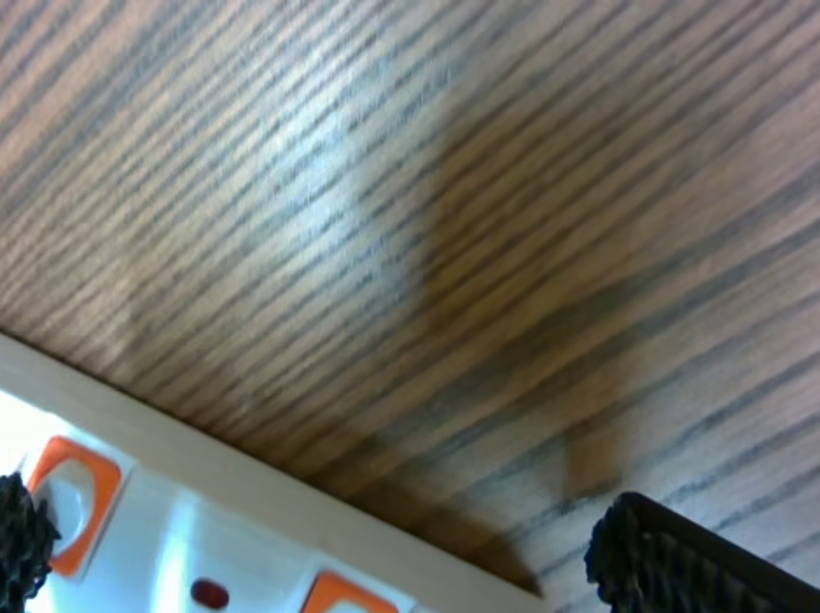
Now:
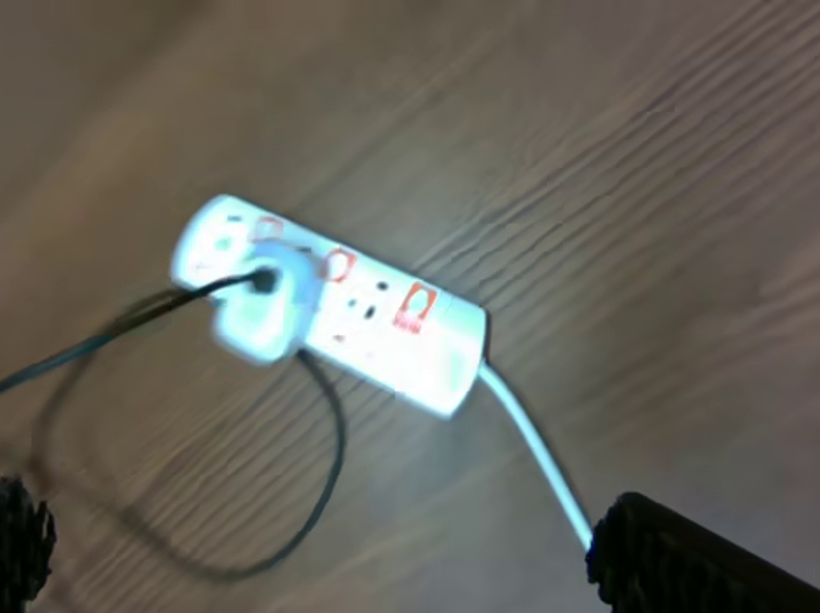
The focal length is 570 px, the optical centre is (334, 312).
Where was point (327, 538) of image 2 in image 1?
out of view
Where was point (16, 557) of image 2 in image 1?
on the gripper
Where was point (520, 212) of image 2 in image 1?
[674, 298]
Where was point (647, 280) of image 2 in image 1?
out of view
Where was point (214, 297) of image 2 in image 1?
out of view
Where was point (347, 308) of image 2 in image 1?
out of view
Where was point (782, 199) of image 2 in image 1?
out of view
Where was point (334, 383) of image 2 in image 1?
out of view
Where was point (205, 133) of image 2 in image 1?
out of view
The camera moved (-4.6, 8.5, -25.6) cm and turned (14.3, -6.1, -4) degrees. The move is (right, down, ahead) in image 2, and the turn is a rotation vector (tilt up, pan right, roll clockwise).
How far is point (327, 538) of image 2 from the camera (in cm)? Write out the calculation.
Same point in image 1: out of view, so can't triangulate
Estimated depth ≈ 37.2 cm
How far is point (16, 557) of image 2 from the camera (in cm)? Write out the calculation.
Same point in image 1: it moves with the camera, so can't triangulate
Estimated depth ≈ 8.4 cm
